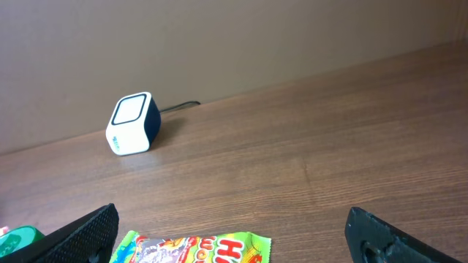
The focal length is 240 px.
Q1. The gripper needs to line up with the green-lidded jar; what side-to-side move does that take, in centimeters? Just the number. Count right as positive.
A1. -21

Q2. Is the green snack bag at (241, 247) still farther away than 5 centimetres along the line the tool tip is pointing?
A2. Yes.

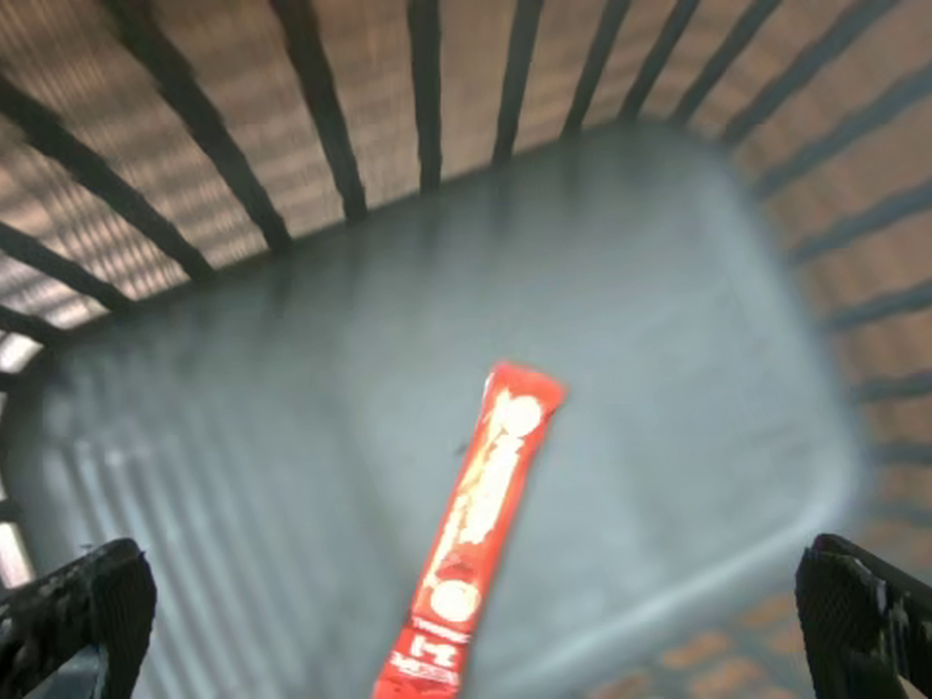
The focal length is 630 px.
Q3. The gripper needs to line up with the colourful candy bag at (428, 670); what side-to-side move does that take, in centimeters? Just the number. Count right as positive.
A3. -2

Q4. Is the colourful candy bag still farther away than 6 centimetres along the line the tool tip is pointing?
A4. Yes.

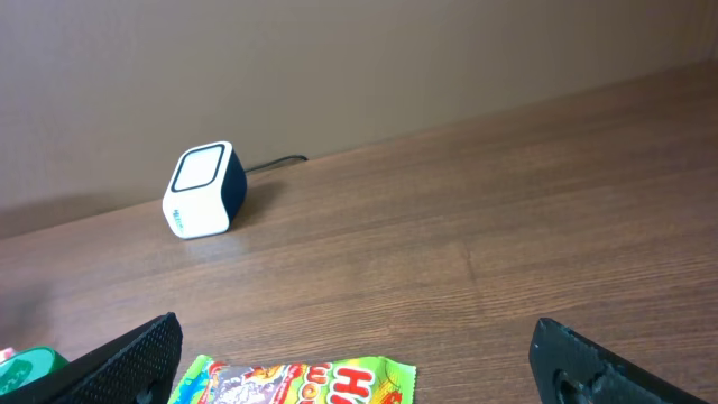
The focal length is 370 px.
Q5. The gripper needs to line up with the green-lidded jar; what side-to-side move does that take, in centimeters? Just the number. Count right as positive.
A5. -21

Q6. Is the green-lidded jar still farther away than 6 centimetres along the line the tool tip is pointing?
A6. Yes.

